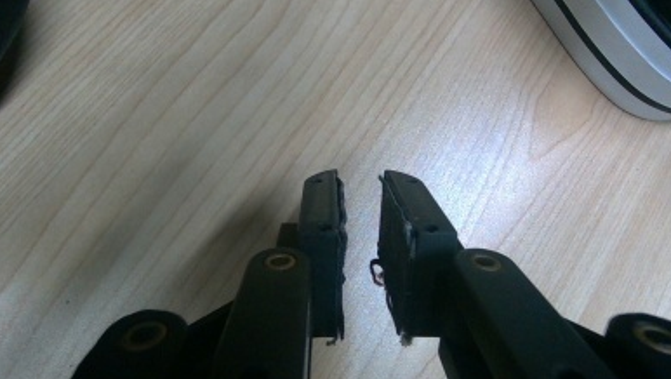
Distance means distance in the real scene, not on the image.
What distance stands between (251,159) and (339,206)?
5.3 centimetres

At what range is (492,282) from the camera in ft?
0.22

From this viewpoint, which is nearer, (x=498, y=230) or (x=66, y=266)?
(x=66, y=266)

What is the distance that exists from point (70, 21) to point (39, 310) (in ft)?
0.32

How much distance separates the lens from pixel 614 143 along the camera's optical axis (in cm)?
15.5

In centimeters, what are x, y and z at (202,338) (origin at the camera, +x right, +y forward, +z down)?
(-2.3, 6.3, 2.5)

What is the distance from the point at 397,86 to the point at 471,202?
0.05 metres

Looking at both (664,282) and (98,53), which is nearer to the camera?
(98,53)

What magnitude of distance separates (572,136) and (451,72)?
0.183 feet

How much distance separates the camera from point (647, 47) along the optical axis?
13.6 centimetres

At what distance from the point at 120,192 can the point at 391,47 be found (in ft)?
0.36

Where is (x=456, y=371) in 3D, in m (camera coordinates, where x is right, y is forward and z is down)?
(0.023, 0.072, 0.035)

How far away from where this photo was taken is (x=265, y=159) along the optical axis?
0.13 meters

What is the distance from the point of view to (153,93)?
128 millimetres

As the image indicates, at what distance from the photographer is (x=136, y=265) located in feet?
0.39

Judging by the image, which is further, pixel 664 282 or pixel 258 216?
pixel 664 282

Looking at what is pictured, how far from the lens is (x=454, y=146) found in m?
0.14

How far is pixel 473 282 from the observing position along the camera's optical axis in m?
0.07

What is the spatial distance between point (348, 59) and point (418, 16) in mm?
35

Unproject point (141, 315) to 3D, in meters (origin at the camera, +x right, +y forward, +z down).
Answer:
(-0.032, 0.061, 0.021)

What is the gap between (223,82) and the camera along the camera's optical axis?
13.3cm
